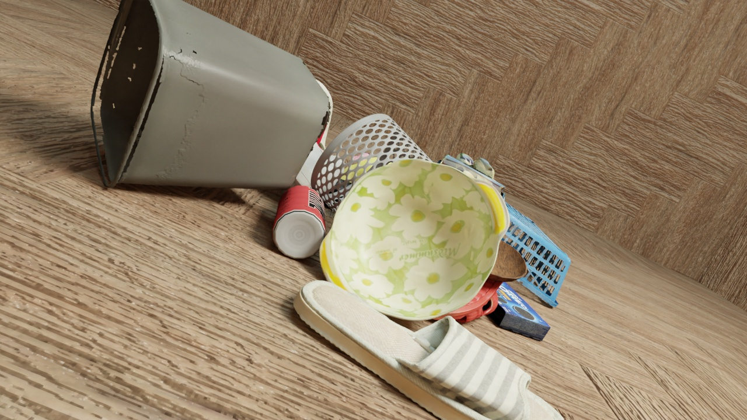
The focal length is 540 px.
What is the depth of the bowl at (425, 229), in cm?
62.7
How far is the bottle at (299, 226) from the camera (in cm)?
70.0
